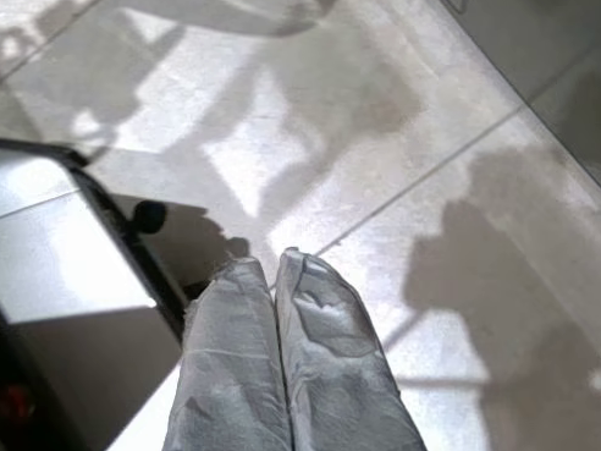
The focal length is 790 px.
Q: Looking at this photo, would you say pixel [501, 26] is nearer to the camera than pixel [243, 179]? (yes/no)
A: yes
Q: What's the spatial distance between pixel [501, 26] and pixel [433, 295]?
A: approx. 22.5 centimeters
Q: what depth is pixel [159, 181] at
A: approx. 75.5 centimeters
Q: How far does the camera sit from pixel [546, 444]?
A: approx. 68.3 centimeters
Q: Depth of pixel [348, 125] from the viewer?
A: approx. 73.8 centimeters
